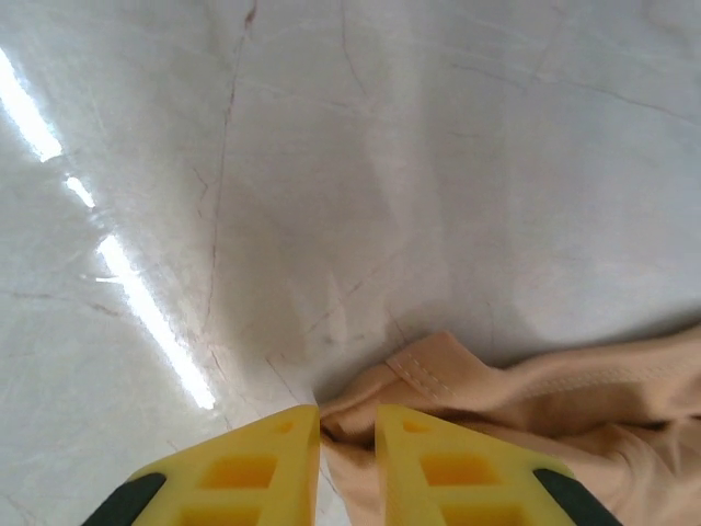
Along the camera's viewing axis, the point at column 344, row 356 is 101 millimeters out.
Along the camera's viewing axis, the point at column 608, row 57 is 77 millimeters out.
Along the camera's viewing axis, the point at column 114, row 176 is 71 millimeters out.
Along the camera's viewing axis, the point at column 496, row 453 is 68 millimeters out.
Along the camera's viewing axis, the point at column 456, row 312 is 100 millimeters out.
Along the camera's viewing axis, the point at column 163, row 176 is 73 millimeters out.
